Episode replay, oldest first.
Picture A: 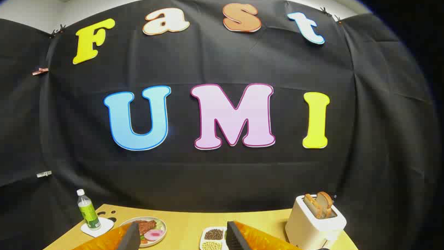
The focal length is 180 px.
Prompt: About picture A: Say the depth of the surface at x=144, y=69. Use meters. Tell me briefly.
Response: 0.731 meters from the camera.

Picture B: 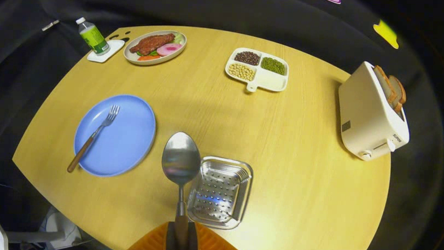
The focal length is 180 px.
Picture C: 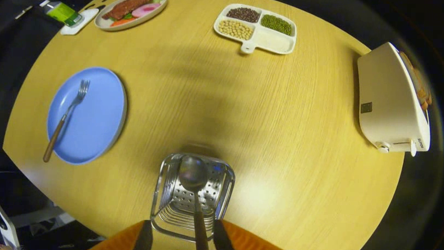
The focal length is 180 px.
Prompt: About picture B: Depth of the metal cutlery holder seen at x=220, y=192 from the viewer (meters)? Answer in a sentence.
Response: I'd estimate 0.271 meters.

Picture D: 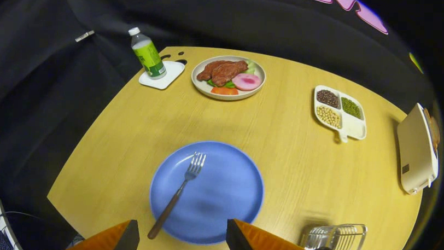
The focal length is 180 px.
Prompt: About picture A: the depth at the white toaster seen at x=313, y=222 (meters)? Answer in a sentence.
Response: The camera is 0.374 meters from the white toaster seen at x=313, y=222.

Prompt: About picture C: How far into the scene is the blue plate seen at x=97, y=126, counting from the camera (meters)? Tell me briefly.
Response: About 0.267 meters.

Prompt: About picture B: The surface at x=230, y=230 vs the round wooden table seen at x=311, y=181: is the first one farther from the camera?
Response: Nope.

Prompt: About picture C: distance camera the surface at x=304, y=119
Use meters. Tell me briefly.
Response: Maybe 0.283 meters.

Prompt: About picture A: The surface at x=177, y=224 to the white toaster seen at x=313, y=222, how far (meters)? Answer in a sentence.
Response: I get 0.537 meters.

